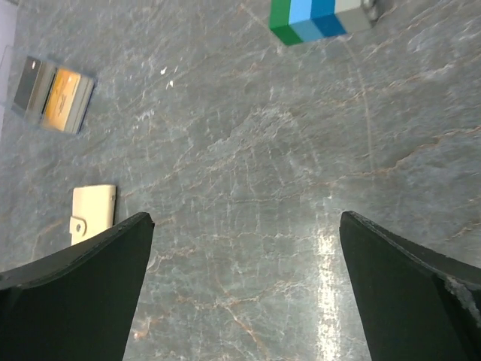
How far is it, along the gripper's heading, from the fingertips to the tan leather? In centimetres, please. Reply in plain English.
Around 16 cm forward.
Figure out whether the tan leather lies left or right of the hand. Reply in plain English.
The tan leather? left.
